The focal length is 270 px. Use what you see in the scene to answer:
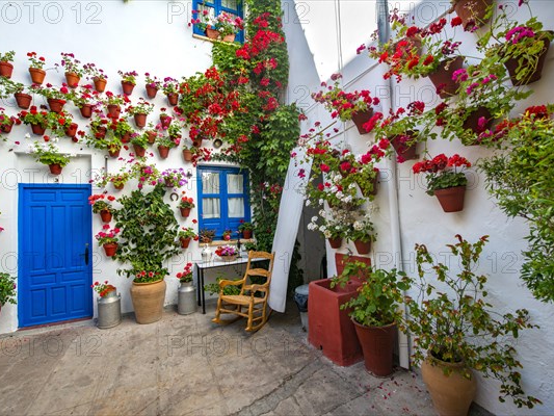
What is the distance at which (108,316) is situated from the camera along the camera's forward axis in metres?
3.49

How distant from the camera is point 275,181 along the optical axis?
4.77 metres

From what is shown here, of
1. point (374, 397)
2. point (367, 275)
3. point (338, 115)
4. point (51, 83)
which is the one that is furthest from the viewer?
point (51, 83)

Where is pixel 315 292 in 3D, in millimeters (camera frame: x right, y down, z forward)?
(394, 877, 2763)

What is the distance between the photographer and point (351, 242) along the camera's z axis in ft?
9.93

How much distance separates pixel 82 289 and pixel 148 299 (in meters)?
1.06

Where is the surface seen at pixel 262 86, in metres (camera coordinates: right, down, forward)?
(-0.28, -2.25, 4.93)

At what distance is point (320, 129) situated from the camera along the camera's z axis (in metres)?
3.62

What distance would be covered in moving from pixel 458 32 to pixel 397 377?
9.09 ft

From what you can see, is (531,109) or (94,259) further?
(94,259)

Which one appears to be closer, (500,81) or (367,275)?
(500,81)

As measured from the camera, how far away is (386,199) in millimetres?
2612

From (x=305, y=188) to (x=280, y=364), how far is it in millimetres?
1993

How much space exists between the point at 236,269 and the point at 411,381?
9.87ft

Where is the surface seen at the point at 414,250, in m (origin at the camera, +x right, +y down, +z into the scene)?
(1.21, 0.37, 2.39)

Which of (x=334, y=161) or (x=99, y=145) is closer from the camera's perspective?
(x=334, y=161)

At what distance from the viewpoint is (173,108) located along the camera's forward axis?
4.37 metres

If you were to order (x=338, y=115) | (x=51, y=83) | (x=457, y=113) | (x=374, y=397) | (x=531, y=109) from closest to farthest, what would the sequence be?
(x=531, y=109)
(x=457, y=113)
(x=374, y=397)
(x=338, y=115)
(x=51, y=83)

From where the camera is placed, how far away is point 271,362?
2.62 m

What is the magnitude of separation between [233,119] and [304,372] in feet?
12.8

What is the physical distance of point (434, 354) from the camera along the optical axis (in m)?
1.90

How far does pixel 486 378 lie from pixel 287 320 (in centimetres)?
225

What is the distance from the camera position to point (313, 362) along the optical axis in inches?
102
